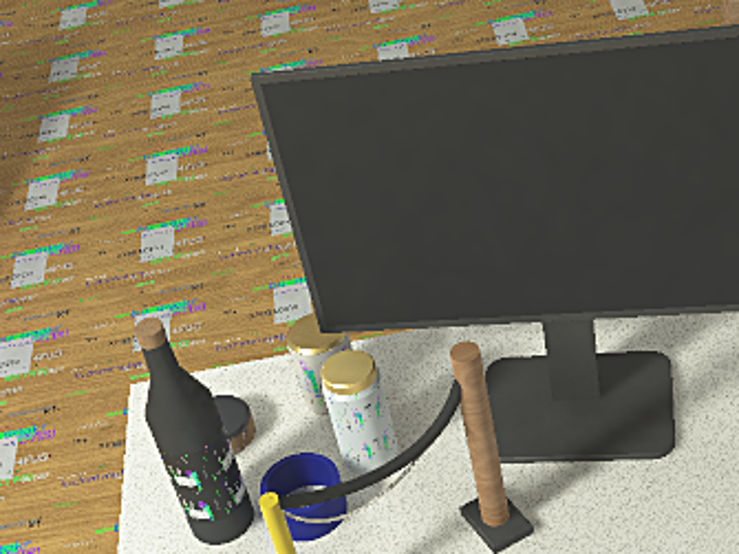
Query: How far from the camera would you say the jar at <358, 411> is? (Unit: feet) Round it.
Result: 5 feet
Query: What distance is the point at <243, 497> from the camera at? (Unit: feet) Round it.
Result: 5 feet
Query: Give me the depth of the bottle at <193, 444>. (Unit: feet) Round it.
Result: 5 feet
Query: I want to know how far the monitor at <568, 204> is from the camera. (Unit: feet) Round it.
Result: 5 feet
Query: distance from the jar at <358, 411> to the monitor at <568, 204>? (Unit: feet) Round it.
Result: 1 foot
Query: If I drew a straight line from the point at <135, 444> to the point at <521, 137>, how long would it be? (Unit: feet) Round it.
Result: 2 feet
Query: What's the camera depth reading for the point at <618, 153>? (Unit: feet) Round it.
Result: 4 feet
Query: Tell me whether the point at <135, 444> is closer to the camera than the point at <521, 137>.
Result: no
